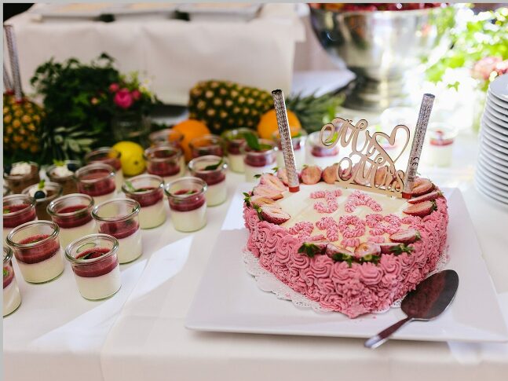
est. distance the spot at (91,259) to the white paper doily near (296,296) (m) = 0.28
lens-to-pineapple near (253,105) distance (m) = 1.56
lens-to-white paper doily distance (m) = 1.08
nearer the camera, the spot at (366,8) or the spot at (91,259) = spot at (91,259)
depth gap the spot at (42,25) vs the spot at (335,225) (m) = 0.53
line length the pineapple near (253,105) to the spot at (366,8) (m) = 0.28
